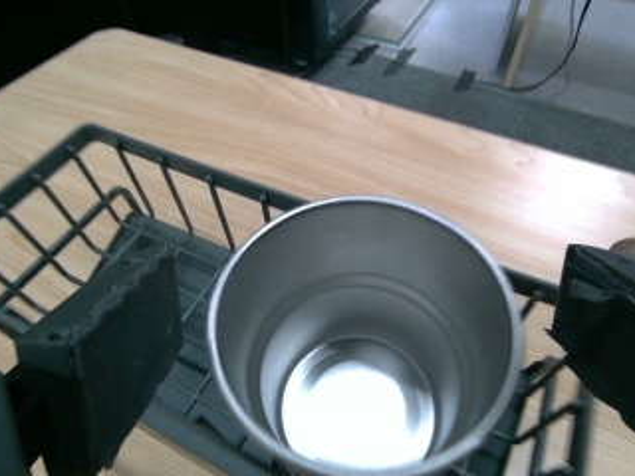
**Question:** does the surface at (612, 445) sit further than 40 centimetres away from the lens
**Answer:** no

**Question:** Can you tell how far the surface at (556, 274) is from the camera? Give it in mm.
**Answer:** It's roughly 257 millimetres from the lens.

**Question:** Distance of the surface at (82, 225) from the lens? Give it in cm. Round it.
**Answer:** 23 centimetres, roughly.

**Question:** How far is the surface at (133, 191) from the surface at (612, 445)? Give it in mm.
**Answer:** My estimate is 331 millimetres.

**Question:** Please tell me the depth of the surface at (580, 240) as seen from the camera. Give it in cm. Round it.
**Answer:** Roughly 27 centimetres.

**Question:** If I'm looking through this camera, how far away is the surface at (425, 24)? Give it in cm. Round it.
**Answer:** It's roughly 139 centimetres from the lens.

